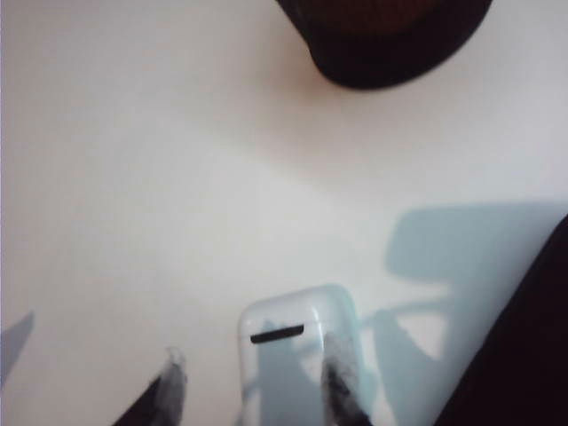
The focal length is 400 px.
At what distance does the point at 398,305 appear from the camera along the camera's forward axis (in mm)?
142

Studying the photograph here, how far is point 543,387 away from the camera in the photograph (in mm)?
107

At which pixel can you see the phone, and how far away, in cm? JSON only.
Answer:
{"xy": [289, 368], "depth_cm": 13.3}

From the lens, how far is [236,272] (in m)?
0.18

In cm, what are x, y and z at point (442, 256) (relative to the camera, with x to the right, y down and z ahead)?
(5.3, 1.6, 13.9)

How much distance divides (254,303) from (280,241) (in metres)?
0.03

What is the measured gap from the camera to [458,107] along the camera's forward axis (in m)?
0.15

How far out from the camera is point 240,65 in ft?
0.73

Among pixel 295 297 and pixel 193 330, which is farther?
pixel 193 330

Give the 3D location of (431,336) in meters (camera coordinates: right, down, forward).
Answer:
(0.047, 0.041, 0.134)

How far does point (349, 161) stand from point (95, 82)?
0.735ft

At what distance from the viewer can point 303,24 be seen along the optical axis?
0.16 meters

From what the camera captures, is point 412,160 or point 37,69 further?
point 37,69

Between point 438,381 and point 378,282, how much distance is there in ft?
0.12

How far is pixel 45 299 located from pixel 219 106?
16.1 cm

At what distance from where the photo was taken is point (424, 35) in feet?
0.50

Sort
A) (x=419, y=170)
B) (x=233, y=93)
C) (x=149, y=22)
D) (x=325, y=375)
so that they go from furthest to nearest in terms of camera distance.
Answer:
(x=149, y=22)
(x=233, y=93)
(x=419, y=170)
(x=325, y=375)

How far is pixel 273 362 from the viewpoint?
0.14 metres
